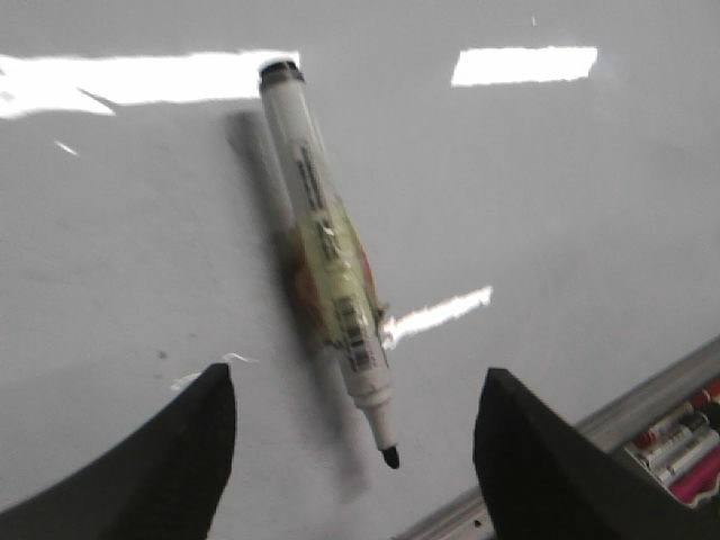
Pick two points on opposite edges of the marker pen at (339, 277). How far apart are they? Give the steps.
Physical span ≈ 13.7 cm
Edge pixels: (285, 61), (387, 463)
Span in pixels = √((387 − 285)² + (463 − 61)²) = 415 px
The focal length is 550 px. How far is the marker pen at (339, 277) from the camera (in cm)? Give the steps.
Depth = focal length × physical span ÷ span in pixels = 550 × 13.7 ÷ 415 = 18.2 cm
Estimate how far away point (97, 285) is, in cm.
15.7
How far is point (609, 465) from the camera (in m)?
0.080
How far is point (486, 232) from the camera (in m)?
0.237
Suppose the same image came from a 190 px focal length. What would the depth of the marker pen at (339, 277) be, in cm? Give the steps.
Depth = focal length × physical span ÷ span in pixels = 190 × 13.7 ÷ 415 = 6.3 cm
